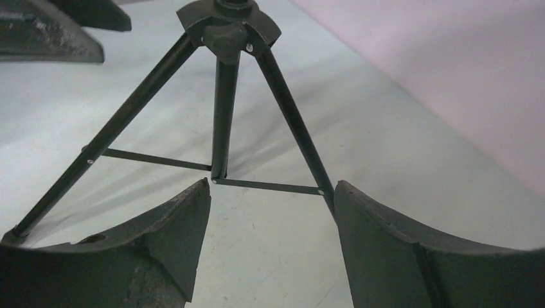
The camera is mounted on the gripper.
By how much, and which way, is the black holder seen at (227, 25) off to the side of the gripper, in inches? Close to 1.1 in to the left.
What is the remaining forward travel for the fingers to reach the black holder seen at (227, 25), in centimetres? Around 9.5 cm forward.
